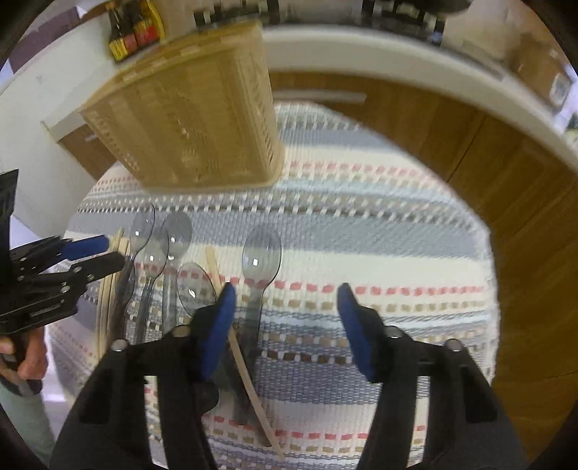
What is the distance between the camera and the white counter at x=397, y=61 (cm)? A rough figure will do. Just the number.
20
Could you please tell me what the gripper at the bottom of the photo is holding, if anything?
It doesn't seem to be holding anything
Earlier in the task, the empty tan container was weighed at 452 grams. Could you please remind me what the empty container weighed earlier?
The empty container weighed 452 grams.
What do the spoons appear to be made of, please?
Shiny metal
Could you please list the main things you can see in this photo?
Spoons, thin sticks, striped cloth, tan container, black grippers
